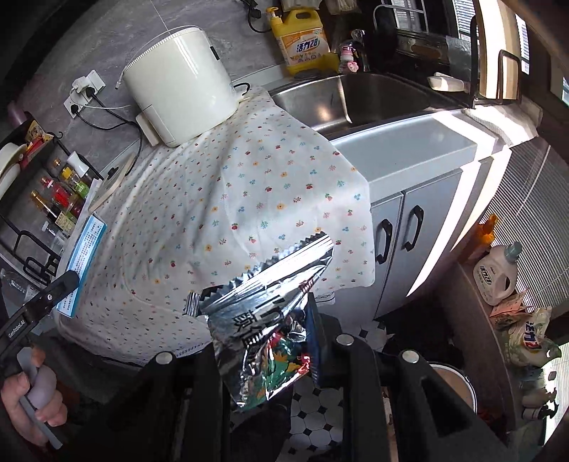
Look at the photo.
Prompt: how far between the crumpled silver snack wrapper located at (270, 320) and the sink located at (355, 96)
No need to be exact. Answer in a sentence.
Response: Measured in 3D, the distance from the crumpled silver snack wrapper located at (270, 320) to the sink located at (355, 96) is 61 cm.

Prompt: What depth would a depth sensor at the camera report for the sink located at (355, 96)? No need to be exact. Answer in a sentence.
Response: The sink located at (355, 96) appears at a camera distance of 47 cm.

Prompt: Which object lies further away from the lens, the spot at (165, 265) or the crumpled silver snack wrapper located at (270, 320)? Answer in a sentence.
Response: Of the spot at (165, 265) and the crumpled silver snack wrapper located at (270, 320), the one farther from the camera is the spot at (165, 265).

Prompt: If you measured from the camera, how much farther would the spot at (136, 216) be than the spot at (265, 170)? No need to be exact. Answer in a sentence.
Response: Relative to the camera, the spot at (136, 216) is deeper than the spot at (265, 170) by 8 cm.

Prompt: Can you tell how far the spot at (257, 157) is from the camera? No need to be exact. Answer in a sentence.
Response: Relative to the camera, the spot at (257, 157) sits at a depth of 27 cm.

